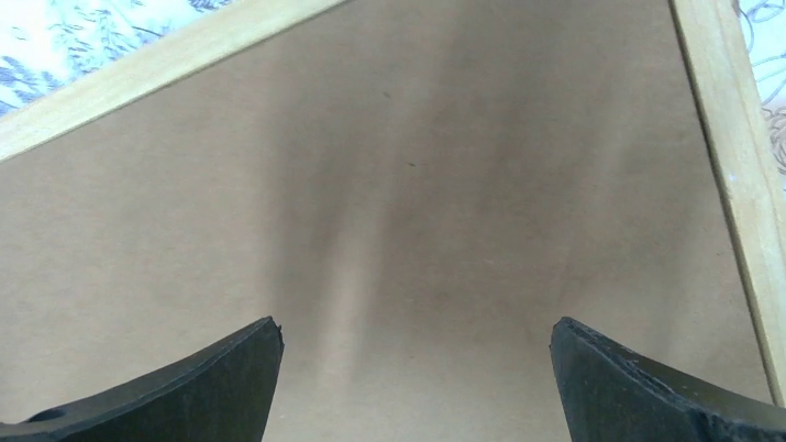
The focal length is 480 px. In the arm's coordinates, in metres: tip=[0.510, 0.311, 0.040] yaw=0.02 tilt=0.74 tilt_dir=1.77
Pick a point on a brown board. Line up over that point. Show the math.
Brown board: pixel (417, 184)
Where the gripper would land: (425, 311)
Offset right in the image ≈ -0.002 m
Offset up in the image ≈ 0.044 m
Image right, in the arm's axes = (cos(yaw), sin(yaw)) = (cos(0.02), sin(0.02)) = (1.000, 0.020)
Image up, in the arm's axes = (-sin(yaw), cos(yaw)) = (-0.020, 1.000)
Move = offset right × image right + offset up × image up = -0.002 × (1.000, 0.020) + 0.044 × (-0.020, 1.000) = (-0.003, 0.044) m
Target = tip + move = (0.510, 0.311) + (-0.003, 0.044) = (0.507, 0.355) m
Length of the move = √((-0.003)² + 0.044²) = 0.044 m
Lined up already (within 0.02 m)? 0.044 ≥ 0.02, so no
